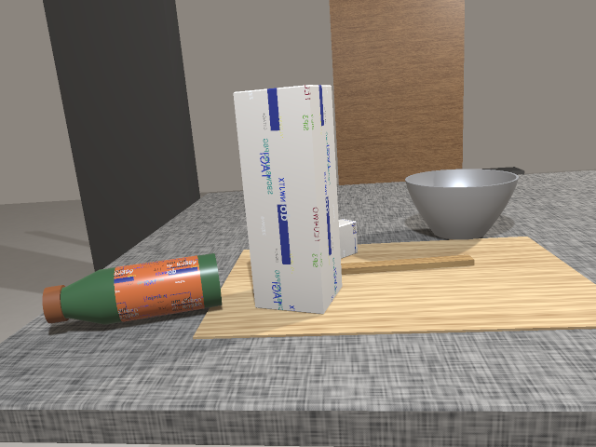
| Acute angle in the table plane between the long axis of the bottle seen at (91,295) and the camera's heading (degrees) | 77 deg |
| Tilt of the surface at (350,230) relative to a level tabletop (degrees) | 90 deg |
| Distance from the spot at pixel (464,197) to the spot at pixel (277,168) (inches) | 9 inches |
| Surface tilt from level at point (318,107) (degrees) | 90 deg |
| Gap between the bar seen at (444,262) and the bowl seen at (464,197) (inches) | 2 inches |
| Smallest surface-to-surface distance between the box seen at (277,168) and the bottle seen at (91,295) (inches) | 1 inch |
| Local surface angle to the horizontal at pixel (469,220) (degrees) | 61 deg |
